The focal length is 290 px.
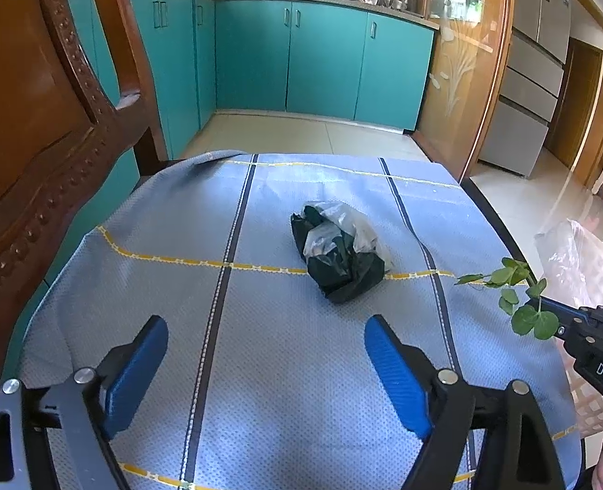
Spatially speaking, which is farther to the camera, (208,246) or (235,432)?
(208,246)

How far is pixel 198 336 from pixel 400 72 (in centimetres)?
180.2

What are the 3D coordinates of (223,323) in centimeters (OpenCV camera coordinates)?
(-5.0, 5.2, 17.6)

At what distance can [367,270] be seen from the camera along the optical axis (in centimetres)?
18.1

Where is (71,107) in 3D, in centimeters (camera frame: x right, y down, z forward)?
(-16.0, -10.0, 13.5)

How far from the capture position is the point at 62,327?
12.7 cm

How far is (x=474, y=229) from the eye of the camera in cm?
27.8

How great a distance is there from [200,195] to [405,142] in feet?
5.415

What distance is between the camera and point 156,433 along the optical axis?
0.381 feet

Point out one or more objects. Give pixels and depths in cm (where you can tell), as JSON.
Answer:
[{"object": "green leafy sprig", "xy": [518, 298]}, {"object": "white lattice trash basket", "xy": [578, 260]}, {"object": "blue checked tablecloth", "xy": [277, 386], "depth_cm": 15.0}]

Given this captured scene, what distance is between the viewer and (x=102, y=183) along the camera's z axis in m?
0.174

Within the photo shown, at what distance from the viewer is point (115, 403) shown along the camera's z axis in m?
0.055

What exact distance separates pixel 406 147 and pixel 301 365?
1.673 metres

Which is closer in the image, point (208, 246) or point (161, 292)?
point (161, 292)

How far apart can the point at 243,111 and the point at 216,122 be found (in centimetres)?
22.0

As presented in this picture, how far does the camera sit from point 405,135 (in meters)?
1.720

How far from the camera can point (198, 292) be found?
191 mm

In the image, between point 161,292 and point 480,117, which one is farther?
point 480,117
